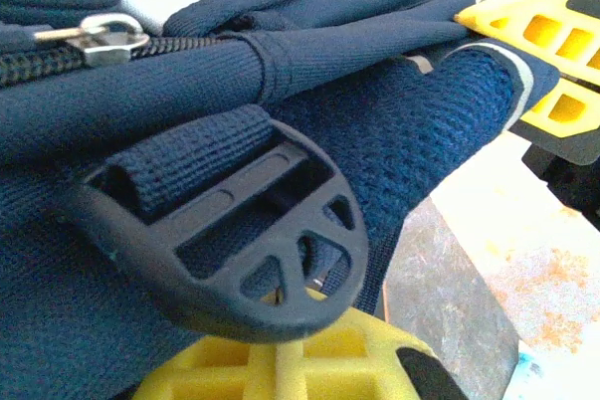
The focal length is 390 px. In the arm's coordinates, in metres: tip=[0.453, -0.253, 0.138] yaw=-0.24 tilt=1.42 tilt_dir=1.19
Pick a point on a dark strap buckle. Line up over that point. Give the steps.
Dark strap buckle: at (211, 305)
Spot straight below the gripper: (283, 307)
Error right in the picture ≈ -0.035 m
Error up in the picture ≈ -0.027 m
Picture right, in the arm's axes = (cos(yaw), sin(yaw)) = (cos(-0.24), sin(-0.24)) = (0.971, -0.238)
Picture up, in the arm's axes = (-sin(yaw), cos(yaw)) = (0.238, 0.971)
Move = error right × picture right + error up × picture up = -0.035 × (0.971, -0.238) + (-0.027) × (0.238, 0.971) = (-0.040, -0.018) m
New position = tip + move = (0.453, -0.253) + (-0.040, -0.018) = (0.413, -0.271) m
Length of the move = √((-0.040)² + (-0.018)²) = 0.044 m
Lined up to begin with (within 0.02 m)? 0.044 ≥ 0.02, so no
